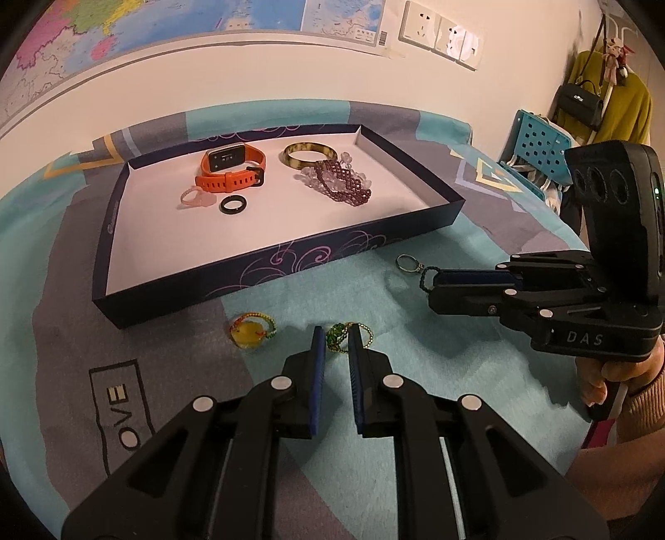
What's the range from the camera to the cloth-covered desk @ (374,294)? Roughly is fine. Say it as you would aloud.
seventeen centimetres
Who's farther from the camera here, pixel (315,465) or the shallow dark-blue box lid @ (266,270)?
the shallow dark-blue box lid @ (266,270)
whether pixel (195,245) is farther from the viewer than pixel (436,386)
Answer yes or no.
yes
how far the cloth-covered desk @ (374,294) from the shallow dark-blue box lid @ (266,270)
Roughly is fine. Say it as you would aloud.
seven centimetres
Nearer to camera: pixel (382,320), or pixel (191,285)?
pixel (191,285)
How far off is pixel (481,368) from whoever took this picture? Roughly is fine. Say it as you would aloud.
fourteen centimetres
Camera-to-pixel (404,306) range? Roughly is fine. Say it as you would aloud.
sixteen centimetres
